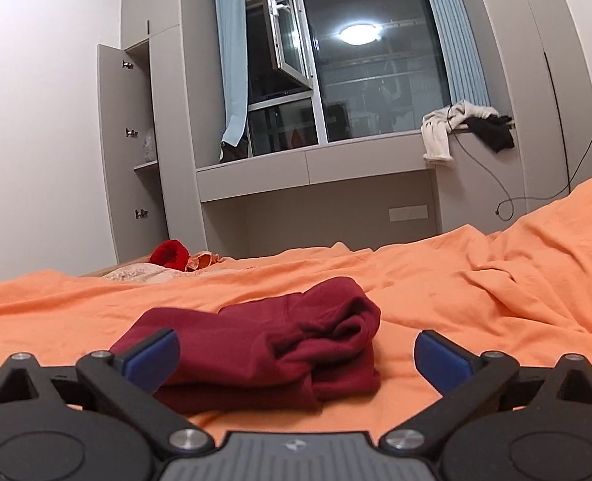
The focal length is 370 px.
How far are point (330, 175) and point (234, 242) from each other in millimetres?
874

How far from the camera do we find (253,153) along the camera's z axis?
263.3 cm

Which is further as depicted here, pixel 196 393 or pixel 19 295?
pixel 19 295

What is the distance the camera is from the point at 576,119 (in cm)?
143.1

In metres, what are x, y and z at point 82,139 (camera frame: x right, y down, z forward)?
(-1.287, -0.606, 1.897)

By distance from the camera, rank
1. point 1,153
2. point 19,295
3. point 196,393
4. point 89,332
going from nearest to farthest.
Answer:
point 196,393 → point 89,332 → point 19,295 → point 1,153

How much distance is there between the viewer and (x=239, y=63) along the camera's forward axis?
236.0 cm

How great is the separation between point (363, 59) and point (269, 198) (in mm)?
1285

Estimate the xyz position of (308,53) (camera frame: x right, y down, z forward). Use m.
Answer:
(0.087, -1.370, 2.463)

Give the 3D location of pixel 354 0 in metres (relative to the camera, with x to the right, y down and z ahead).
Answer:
(0.455, -1.872, 2.414)

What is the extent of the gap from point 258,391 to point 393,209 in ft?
7.141

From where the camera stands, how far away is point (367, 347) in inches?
12.19

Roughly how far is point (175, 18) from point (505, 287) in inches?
97.30

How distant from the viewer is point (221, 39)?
7.842 feet

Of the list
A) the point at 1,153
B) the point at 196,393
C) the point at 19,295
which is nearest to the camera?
the point at 196,393

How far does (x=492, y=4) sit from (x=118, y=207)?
99.71 inches

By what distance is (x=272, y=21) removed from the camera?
6.462 ft

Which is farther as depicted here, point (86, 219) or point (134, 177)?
point (134, 177)

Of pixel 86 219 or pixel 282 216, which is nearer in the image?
pixel 86 219

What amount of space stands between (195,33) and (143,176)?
1.057 metres

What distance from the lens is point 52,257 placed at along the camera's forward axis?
1.687 m

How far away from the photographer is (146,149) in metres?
2.407

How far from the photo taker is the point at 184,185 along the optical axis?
216.7 cm
